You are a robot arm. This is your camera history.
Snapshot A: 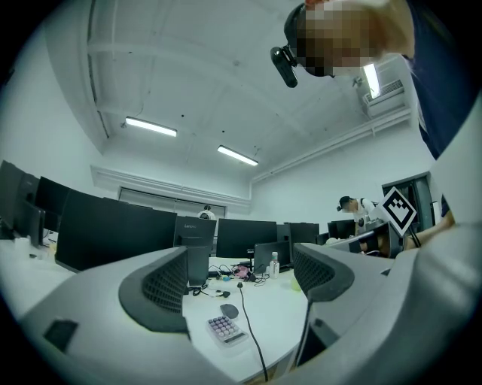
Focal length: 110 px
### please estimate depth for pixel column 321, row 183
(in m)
The z-distance from the camera to pixel column 321, row 183 is 2.46 meters.

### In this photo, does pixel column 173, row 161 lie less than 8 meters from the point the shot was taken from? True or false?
True

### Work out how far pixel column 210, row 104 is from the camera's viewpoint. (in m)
Pixel column 210, row 104 lies at roughly 2.07 meters from the camera.

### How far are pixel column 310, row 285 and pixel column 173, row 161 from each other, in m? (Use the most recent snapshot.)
The 3D distance between pixel column 310, row 285 and pixel column 173, row 161 comes to 3.90 meters.

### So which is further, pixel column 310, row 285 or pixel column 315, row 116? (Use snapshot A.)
Between pixel column 310, row 285 and pixel column 315, row 116, the one lying at greater depth is pixel column 315, row 116.

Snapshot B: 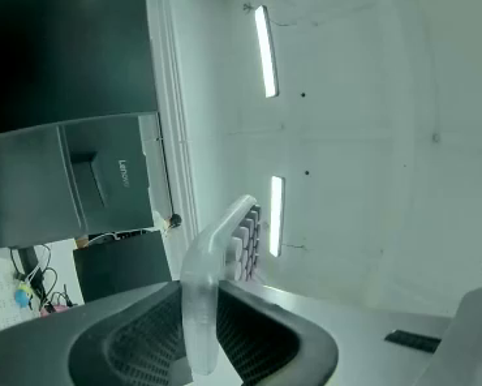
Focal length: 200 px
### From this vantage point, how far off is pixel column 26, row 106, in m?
Pixel column 26, row 106 sits 0.11 meters from the camera.

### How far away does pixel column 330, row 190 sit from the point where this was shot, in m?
The z-distance from the camera to pixel column 330, row 190 is 2.65 meters.

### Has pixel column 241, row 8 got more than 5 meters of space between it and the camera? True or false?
False

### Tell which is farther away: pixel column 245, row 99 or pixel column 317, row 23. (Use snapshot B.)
Between pixel column 245, row 99 and pixel column 317, row 23, the greater distance from the camera belongs to pixel column 245, row 99.

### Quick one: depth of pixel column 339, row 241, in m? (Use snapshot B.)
The camera's distance to pixel column 339, row 241 comes out to 2.67 meters.

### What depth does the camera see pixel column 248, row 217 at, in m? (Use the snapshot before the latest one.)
The estimated depth of pixel column 248, row 217 from the camera is 4.35 meters.

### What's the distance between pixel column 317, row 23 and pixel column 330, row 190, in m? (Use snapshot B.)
The Euclidean distance from pixel column 317, row 23 to pixel column 330, row 190 measures 2.18 meters.

